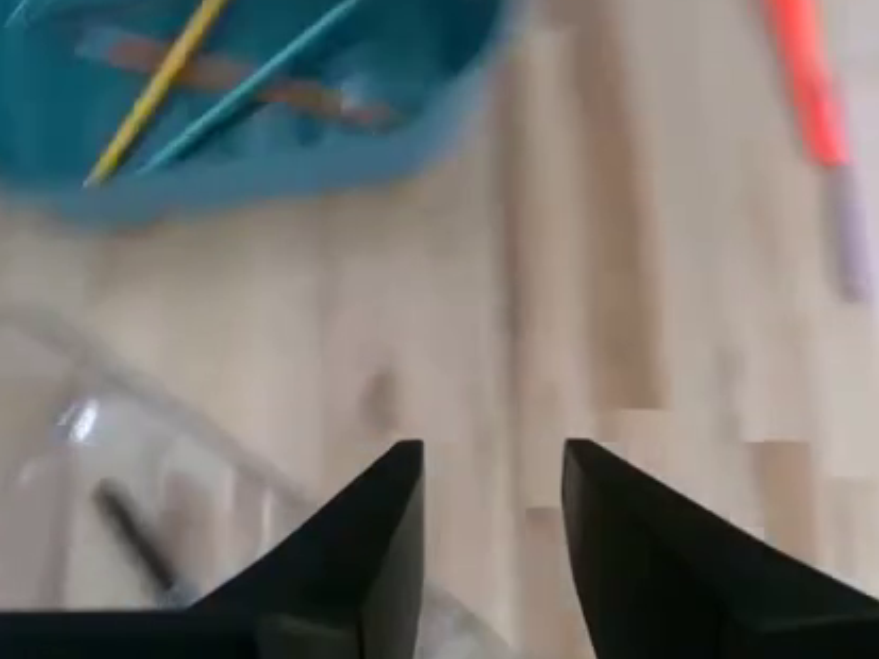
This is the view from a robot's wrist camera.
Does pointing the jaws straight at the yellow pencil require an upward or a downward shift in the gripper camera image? Head up to aim at the yellow pencil.
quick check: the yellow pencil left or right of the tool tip My answer: left.
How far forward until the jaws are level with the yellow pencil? Estimated 324 mm.
